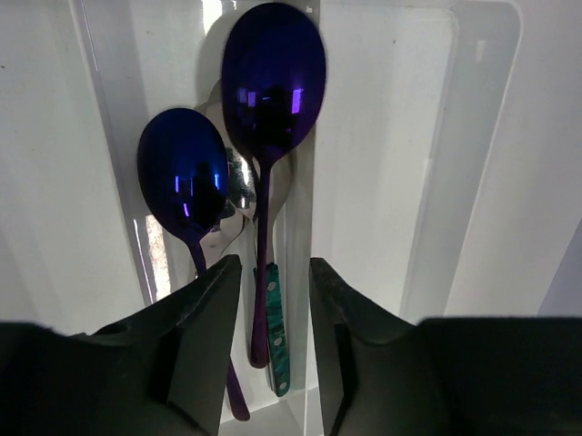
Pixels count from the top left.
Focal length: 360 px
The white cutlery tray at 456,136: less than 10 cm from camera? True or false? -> False
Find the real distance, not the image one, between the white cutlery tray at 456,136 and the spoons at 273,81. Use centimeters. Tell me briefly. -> They're about 13.0 cm apart.
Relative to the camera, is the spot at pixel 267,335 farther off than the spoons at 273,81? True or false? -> True
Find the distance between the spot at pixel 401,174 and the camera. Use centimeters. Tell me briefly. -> The spot at pixel 401,174 sits about 21.6 cm away.
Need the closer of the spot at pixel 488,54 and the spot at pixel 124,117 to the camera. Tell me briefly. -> The spot at pixel 124,117, it seems.
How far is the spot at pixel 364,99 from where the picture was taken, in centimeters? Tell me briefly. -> The camera is 18.4 cm from the spot at pixel 364,99.
